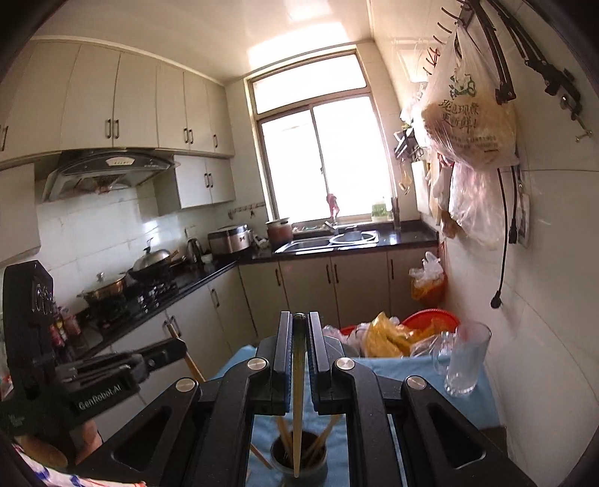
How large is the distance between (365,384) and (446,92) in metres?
0.531

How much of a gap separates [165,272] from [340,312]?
4.009 ft

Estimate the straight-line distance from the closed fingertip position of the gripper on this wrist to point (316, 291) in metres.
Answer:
1.472

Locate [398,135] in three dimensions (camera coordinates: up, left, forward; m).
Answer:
(0.762, -0.637, 1.174)

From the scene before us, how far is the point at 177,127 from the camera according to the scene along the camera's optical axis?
133.6 centimetres

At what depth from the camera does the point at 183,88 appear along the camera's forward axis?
132.4 cm

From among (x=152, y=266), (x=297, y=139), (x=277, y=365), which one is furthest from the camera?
(x=297, y=139)

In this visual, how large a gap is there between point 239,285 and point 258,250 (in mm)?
372

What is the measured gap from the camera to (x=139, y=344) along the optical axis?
0.871 m

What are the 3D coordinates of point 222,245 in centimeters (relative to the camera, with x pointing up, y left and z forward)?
(10.2, 56.5, 170.8)

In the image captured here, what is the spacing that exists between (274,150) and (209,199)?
793mm

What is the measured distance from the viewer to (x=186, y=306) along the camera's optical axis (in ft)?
3.983

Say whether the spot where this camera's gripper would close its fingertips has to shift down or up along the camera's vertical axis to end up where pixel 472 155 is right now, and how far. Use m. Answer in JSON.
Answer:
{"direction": "up", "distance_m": 0.254}

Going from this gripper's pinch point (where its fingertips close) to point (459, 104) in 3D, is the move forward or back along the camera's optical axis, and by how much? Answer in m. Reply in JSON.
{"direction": "forward", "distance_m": 0.156}

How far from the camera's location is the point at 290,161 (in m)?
2.029

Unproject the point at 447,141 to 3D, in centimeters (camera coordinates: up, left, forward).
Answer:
(25.3, -32.5, 36.6)

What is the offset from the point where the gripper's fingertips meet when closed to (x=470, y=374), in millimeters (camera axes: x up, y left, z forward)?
(-199, -355, 193)

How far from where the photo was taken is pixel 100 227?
1113 millimetres

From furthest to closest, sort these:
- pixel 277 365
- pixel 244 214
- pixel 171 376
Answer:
pixel 244 214, pixel 171 376, pixel 277 365

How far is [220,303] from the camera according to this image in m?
1.512

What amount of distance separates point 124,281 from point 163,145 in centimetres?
91.5

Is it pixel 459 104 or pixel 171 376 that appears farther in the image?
pixel 171 376

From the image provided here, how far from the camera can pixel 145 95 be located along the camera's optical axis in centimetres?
99.9

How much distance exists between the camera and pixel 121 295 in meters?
0.998

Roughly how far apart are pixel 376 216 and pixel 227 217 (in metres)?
1.449

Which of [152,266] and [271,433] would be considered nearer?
[271,433]

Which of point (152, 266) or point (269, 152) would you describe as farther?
point (269, 152)
